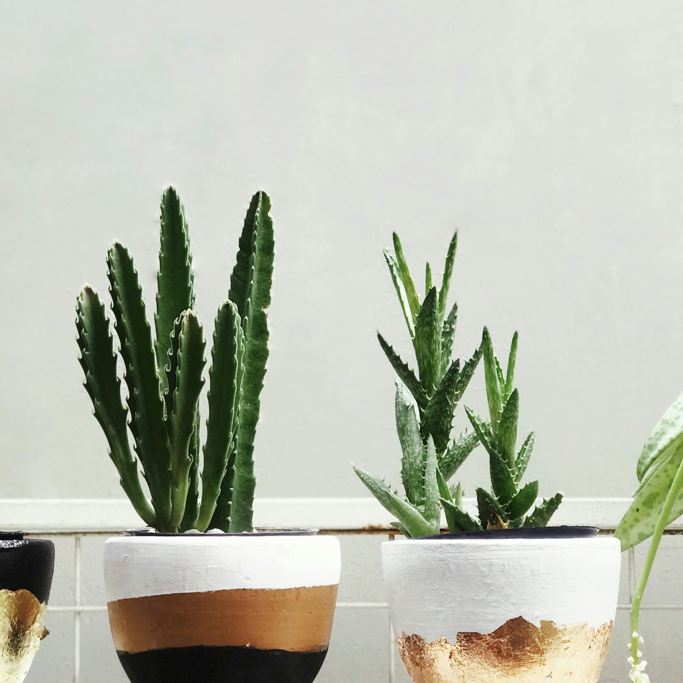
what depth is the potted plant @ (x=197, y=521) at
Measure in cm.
86.9 centimetres.

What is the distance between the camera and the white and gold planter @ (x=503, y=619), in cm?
80.8 centimetres.

